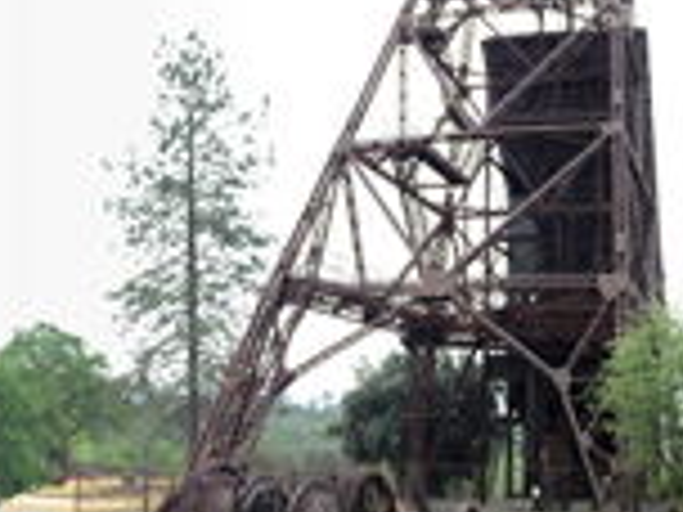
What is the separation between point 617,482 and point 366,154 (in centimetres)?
1064

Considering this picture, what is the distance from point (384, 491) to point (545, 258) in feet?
59.4

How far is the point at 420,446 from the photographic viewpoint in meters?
38.3

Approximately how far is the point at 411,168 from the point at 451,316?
4.28m

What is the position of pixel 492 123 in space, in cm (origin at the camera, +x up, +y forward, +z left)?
(355, 3800, -398)

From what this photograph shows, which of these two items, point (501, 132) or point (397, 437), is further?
point (397, 437)

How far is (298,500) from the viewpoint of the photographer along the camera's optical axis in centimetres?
2179

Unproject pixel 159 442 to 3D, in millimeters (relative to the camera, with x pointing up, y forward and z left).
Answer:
(-8688, 63640, 8527)

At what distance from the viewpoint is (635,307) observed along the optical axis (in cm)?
3529

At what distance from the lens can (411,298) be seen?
111ft

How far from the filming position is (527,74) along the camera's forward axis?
39.2 metres

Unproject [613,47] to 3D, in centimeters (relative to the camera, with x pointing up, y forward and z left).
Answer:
(528, 3611, -682)

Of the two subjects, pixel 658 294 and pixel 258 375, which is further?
pixel 658 294

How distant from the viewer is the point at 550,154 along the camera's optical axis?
4079 centimetres

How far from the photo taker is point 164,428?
60957mm

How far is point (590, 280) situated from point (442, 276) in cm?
349

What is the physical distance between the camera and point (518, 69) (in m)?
40.8

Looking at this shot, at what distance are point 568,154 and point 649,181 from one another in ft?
11.6

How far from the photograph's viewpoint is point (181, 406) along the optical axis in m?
52.6

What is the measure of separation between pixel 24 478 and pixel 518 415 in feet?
48.9
